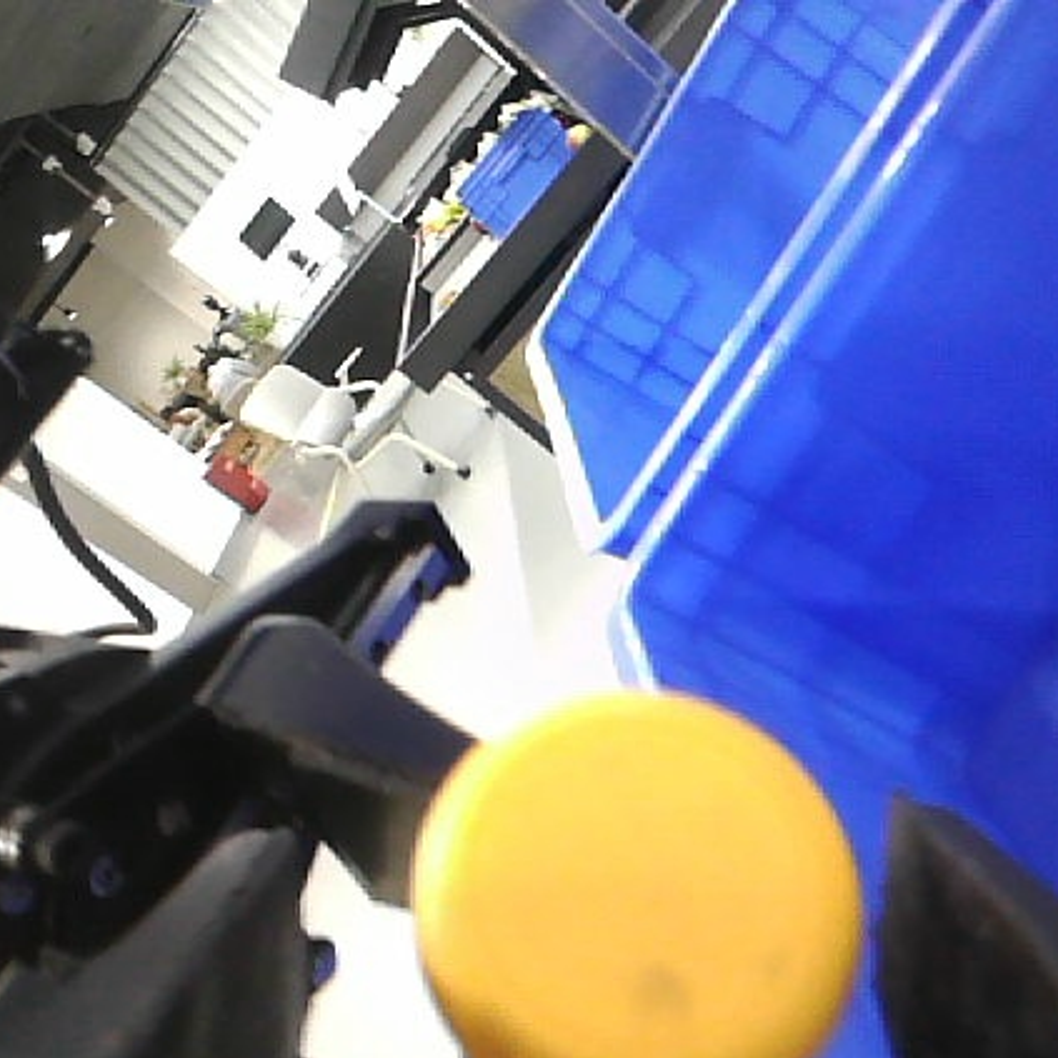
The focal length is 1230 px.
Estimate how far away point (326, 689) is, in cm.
17.7
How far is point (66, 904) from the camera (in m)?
0.171
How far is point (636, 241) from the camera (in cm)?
85.9
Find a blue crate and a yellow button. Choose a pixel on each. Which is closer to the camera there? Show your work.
Blue crate: pixel (954, 549), depth ≈ 47.0 cm
Yellow button: pixel (636, 894), depth ≈ 10.2 cm
Depths: 10.2 < 47.0
Closer to the camera: yellow button
